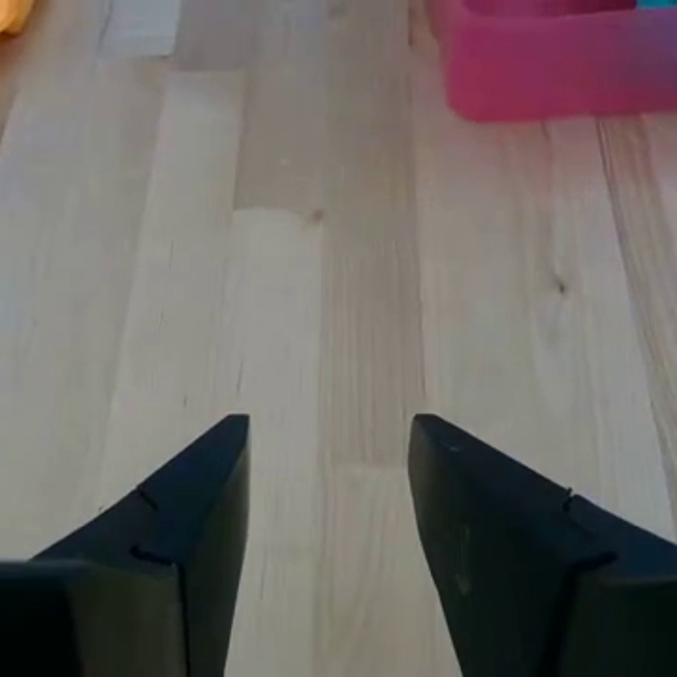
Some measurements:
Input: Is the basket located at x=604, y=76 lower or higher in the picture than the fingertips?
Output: In the picture, the basket located at x=604, y=76 appears higher than the fingertips.
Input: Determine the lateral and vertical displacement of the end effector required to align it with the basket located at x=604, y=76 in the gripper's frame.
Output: I'd say 6.0 in right and 3.1 in up.
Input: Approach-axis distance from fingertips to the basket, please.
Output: 8.8 in along the approach axis.
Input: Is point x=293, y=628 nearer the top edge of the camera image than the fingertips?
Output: No.
